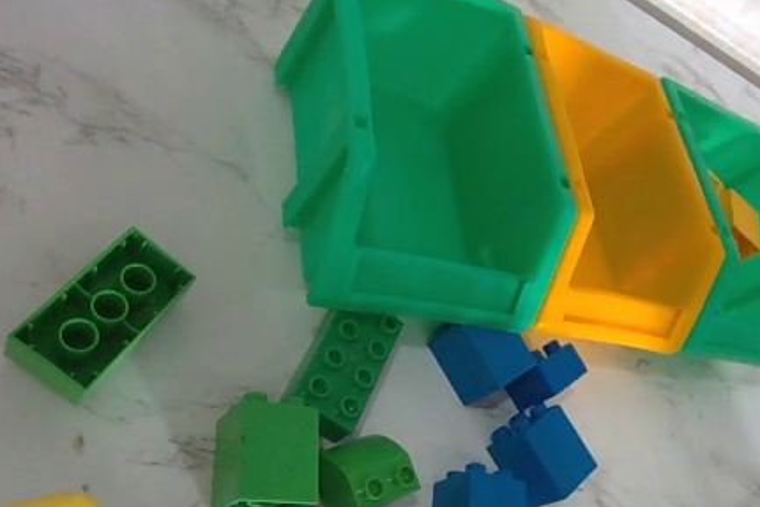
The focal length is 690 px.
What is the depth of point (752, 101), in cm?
74.4
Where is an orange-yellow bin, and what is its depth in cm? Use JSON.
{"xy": [640, 262], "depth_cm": 44.3}
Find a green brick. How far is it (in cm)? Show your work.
Position in the image: (83, 331)
Edges: (37, 375), (161, 252)
Size in the image = √((161 - 37)² + (375 - 252)²) = 175 px
Physical size ≈ 6.5 cm
Distance from the camera = focal length × physical size / size in the image = 690 × 6.5 / 175 = 25.6 cm
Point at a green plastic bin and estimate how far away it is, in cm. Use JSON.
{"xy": [428, 204], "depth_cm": 39.4}
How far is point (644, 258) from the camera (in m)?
0.441
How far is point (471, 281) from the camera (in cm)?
32.5
